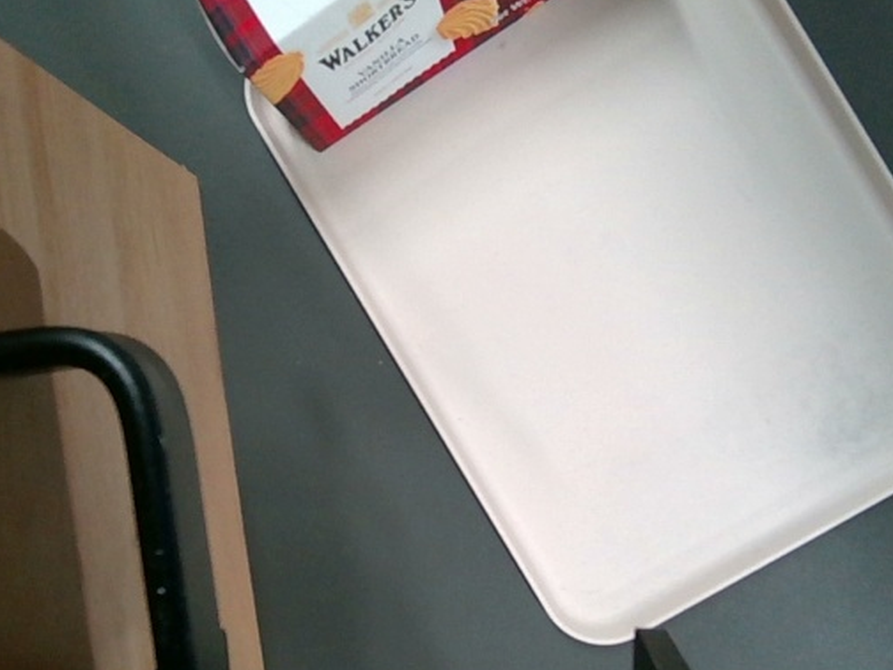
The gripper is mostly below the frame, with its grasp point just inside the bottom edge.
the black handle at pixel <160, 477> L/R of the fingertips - left
